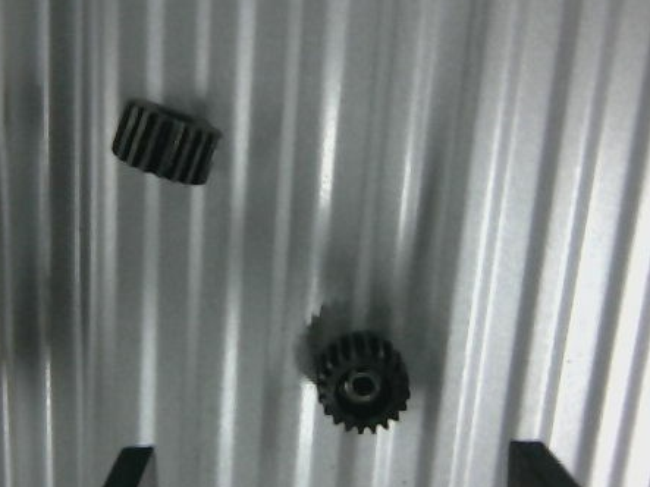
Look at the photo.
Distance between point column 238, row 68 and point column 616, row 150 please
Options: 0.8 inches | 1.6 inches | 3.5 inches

3.5 inches

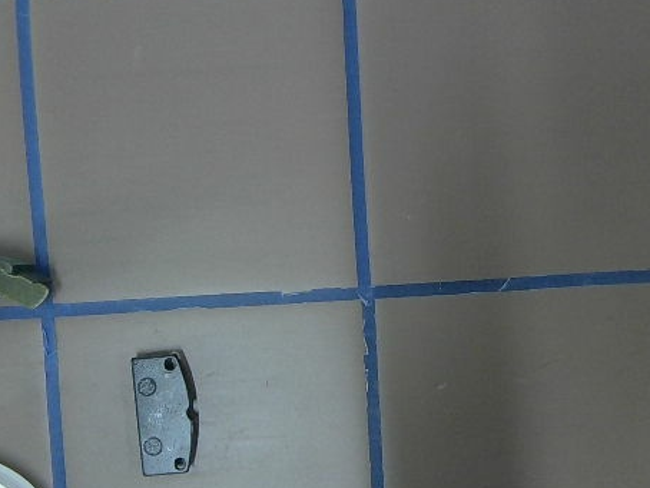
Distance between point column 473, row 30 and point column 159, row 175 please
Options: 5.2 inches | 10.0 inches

10.0 inches

